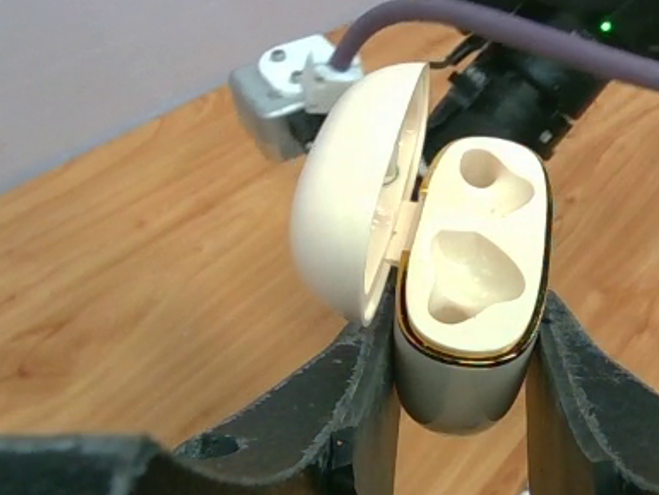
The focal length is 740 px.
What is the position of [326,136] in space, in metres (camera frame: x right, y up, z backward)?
(0.000, 0.017, -0.113)

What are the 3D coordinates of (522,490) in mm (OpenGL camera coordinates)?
(126, -158, -473)

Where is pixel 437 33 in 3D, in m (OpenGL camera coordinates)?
(0.125, 0.247, -0.839)

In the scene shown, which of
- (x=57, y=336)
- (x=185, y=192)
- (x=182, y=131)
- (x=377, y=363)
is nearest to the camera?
(x=377, y=363)

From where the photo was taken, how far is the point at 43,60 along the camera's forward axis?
0.599 meters

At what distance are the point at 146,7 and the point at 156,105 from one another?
9.6cm

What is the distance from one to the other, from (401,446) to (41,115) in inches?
14.90

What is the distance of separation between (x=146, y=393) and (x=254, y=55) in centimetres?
37.7

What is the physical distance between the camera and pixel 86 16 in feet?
1.975

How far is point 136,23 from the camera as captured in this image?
638mm

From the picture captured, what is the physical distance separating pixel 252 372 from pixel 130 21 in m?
0.308

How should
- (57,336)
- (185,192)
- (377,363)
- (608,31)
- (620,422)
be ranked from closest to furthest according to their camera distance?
1. (620,422)
2. (377,363)
3. (608,31)
4. (57,336)
5. (185,192)

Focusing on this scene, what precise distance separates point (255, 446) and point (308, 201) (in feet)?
0.130

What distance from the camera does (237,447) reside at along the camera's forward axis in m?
0.078

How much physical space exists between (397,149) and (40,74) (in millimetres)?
551

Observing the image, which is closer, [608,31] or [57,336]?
[608,31]

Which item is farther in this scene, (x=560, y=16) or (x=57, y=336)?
(x=57, y=336)

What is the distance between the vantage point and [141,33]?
64.7 cm

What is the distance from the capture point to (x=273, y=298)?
1.884ft

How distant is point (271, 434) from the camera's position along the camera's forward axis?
0.082 meters

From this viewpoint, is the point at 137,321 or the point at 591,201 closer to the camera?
the point at 137,321

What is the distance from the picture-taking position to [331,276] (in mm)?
106

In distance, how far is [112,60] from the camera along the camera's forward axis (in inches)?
25.29
